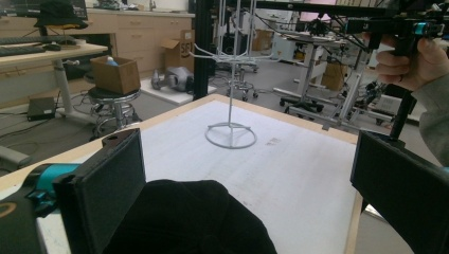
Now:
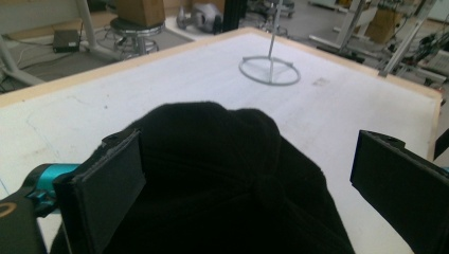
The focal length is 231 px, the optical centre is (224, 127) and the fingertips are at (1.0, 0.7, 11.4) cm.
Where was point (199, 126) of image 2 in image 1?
[166, 205]
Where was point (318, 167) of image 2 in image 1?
[260, 221]
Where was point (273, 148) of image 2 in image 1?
[218, 213]
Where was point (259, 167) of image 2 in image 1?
[206, 231]
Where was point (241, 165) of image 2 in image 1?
[194, 232]
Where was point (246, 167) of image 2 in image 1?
[196, 233]
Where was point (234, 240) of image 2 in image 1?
out of view
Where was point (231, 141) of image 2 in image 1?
[187, 214]
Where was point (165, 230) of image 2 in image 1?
out of view
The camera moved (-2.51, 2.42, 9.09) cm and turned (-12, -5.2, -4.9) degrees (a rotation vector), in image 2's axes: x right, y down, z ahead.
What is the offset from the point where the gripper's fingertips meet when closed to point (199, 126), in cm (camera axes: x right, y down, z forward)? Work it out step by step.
Match in image 1: (166, 205)
Lens distortion: small, but the shift is too small to rely on once the turn is undone
Depth by eye ≈ 16.3 cm
Right of the camera = (x − centre x) × depth / focal length = (199 − 224) × 16.3 / 231 = -1.8 cm
Down from the camera = (y − centre y) × depth / focal length = (126 − 127) × 16.3 / 231 = -0.1 cm
From the fingertips = (right, down, depth) − fingertips = (-1.8, -0.1, 16.3) − (1.0, 0.7, 11.4) = (-2.8, -0.8, 4.9) cm
Between the fingers? no
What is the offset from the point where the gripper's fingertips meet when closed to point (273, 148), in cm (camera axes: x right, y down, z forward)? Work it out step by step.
Match in image 1: (218, 213)
Lens distortion: small
Corrected for the turn = (218, 213) rotated by (12, 5.2, 4.9) degrees = (234, 161)
Shift in x = 234 − 273 = -39 px
Pixels from centre = 234 − 224 = 10 px
Depth = (focal length × move right − pixels from centre × move ahead) / shift = (231 × (-2.51) − 10 × 9.09) / (-39) = (-579.81 − 90.9) / (-39) = -670.71 / (-39) = 17.2 cm
Right of the camera = (x − centre x) × depth / focal length = (273 − 224) × 17.2 / 231 = 3.6 cm
Down from the camera = (y − centre y) × depth / focal length = (148 − 127) × 17.2 / 231 = 1.6 cm
From the fingertips = (right, down, depth) − fingertips = (3.6, 1.6, 17.2) − (1.0, 0.7, 11.4) = (2.6, 0.9, 5.8) cm
Between the fingers? no
